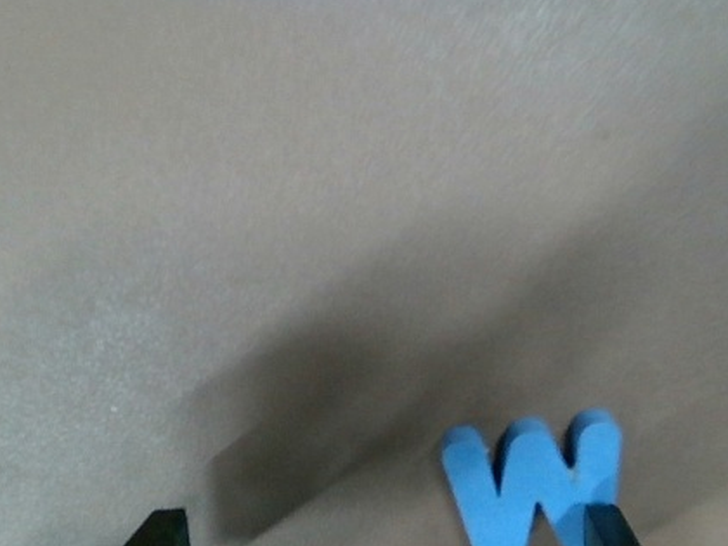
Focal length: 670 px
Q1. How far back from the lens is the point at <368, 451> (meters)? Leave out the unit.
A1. 0.156

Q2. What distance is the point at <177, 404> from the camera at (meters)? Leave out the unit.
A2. 0.159

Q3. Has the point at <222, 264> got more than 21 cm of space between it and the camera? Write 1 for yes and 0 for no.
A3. 0

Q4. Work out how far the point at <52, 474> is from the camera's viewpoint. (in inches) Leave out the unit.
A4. 6.5

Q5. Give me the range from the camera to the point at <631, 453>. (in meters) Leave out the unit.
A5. 0.150

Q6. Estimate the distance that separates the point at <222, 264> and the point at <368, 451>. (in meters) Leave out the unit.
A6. 0.054

